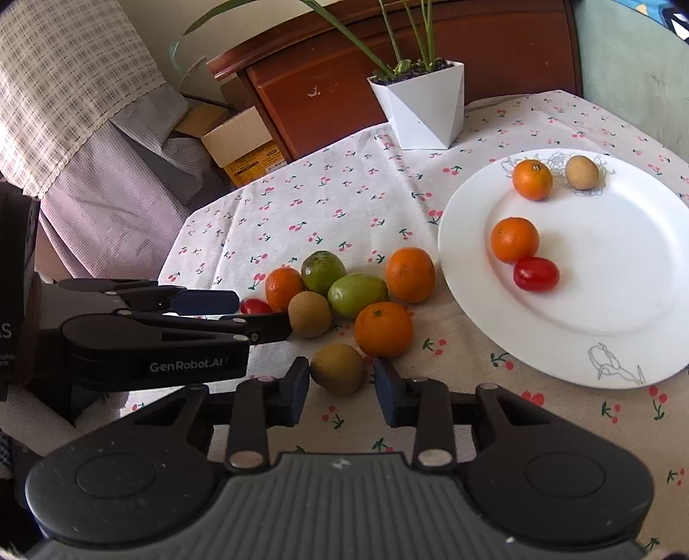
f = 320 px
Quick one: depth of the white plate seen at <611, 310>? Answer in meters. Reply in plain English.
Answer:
In this image, the depth of the white plate seen at <611, 310> is roughly 0.12 m.
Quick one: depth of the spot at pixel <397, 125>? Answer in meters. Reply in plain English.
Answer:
In this image, the depth of the spot at pixel <397, 125> is roughly 0.29 m.
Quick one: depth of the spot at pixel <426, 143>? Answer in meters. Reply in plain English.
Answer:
In this image, the depth of the spot at pixel <426, 143> is roughly 0.29 m.
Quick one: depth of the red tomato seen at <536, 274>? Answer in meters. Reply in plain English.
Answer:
In this image, the depth of the red tomato seen at <536, 274> is roughly 0.14 m.
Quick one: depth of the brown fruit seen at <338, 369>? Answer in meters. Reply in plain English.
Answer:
In this image, the depth of the brown fruit seen at <338, 369> is roughly 0.15 m.
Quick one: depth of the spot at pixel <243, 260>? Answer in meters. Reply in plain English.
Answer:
In this image, the depth of the spot at pixel <243, 260> is roughly 0.28 m.
